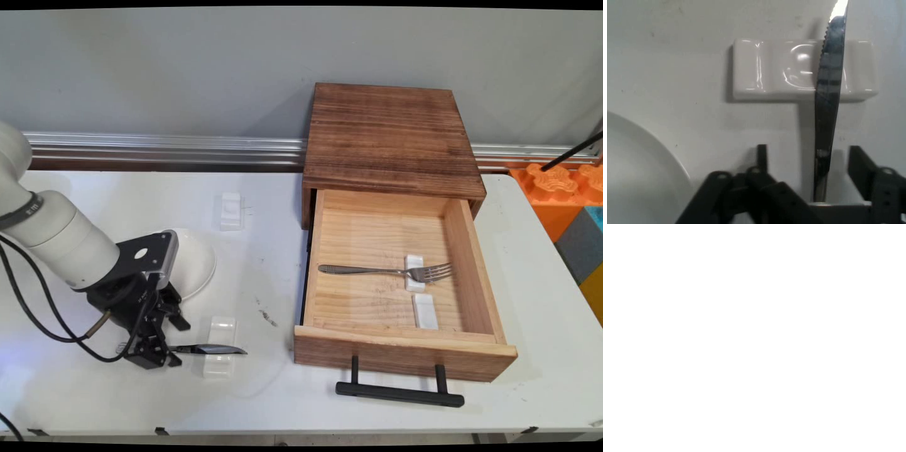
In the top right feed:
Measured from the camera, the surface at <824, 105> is 19.1 cm away.
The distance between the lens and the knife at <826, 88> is 18.7 cm.
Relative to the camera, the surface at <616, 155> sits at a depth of 18.4 cm.
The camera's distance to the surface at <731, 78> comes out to 20.1 cm.
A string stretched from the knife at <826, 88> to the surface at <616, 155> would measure 14.3 cm.
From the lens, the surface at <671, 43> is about 20.0 cm away.
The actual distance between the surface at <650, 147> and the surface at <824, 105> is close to 11.6 cm.
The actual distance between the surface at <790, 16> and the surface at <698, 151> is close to 11.8 cm.
